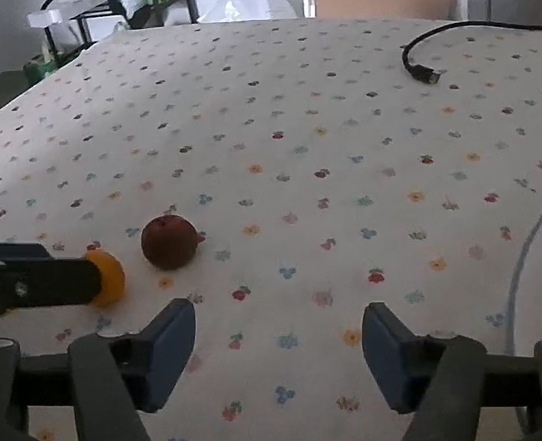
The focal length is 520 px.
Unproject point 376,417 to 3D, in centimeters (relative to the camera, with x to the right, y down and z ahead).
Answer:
(3.5, 6.7, 16.5)

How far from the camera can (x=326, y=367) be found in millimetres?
183

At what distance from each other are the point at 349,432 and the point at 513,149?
0.182 metres

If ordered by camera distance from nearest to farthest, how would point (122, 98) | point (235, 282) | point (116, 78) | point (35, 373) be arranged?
point (35, 373) → point (235, 282) → point (122, 98) → point (116, 78)

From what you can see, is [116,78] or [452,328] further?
[116,78]

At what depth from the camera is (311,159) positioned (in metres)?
0.285

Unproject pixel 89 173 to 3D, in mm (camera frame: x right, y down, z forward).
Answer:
(-116, -29, 316)

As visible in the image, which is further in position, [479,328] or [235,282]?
[235,282]

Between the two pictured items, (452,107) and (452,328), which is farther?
(452,107)

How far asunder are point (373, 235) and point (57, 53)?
213.8 cm

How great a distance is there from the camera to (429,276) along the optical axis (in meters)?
0.207

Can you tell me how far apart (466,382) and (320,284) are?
0.138 meters

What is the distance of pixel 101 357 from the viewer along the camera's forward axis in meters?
0.087

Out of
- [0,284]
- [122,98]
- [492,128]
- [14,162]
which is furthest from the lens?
[122,98]

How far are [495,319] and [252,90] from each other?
0.799 ft

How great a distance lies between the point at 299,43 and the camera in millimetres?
422

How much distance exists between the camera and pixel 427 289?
0.202 meters

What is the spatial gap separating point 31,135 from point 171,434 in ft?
0.974

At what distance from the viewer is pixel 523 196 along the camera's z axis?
0.232 metres

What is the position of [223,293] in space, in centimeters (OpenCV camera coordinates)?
(-2.1, 3.1, 22.1)

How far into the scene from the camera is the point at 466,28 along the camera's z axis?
0.398m

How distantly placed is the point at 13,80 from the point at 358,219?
2683 mm

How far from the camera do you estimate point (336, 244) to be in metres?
0.232
